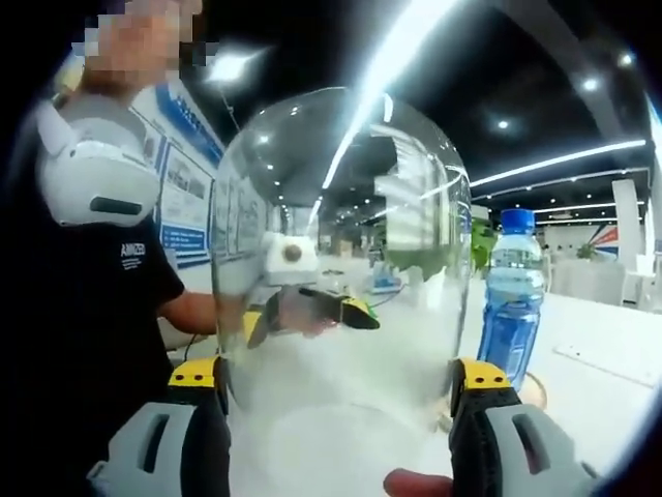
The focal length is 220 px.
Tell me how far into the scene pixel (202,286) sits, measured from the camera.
2405 millimeters.
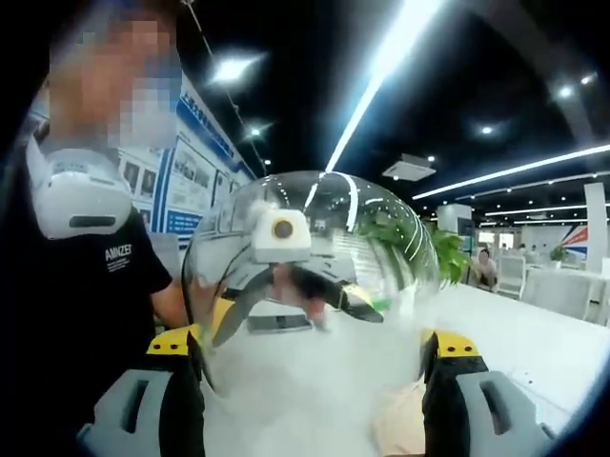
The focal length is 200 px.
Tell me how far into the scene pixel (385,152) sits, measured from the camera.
3560 millimeters.
